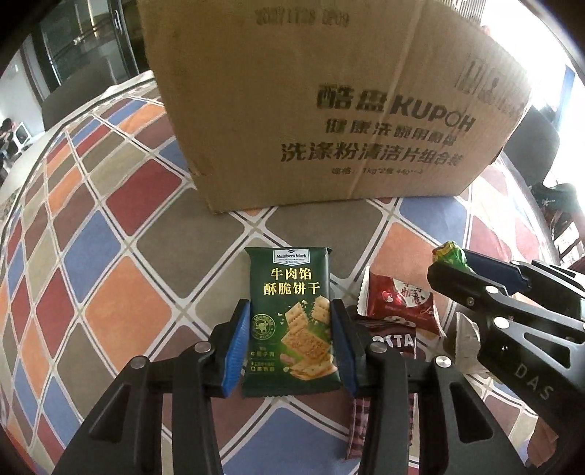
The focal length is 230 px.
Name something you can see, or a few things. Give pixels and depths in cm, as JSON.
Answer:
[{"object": "dark green cracker packet", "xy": [289, 270], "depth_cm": 12.3}]

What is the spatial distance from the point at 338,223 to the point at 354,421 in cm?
13.0

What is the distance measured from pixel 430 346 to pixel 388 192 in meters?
0.117

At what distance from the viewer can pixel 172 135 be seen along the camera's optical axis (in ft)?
0.669

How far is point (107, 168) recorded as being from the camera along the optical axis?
18.6 centimetres

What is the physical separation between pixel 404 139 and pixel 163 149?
0.723 feet

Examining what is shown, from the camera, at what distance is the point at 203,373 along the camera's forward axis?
66 mm

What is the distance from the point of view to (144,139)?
0.670 feet

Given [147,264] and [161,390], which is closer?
[161,390]

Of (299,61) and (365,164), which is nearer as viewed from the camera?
(299,61)

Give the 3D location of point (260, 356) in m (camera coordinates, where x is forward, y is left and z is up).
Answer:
(0.106, 0.015, -0.056)

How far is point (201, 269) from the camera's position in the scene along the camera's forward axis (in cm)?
13.9

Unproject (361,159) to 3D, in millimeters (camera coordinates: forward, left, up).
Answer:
(120, -42, 52)

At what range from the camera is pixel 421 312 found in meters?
0.109

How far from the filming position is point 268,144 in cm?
10.3

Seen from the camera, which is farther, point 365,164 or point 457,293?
point 365,164

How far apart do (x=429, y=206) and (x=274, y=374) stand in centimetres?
17.7

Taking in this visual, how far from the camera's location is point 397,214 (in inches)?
6.37
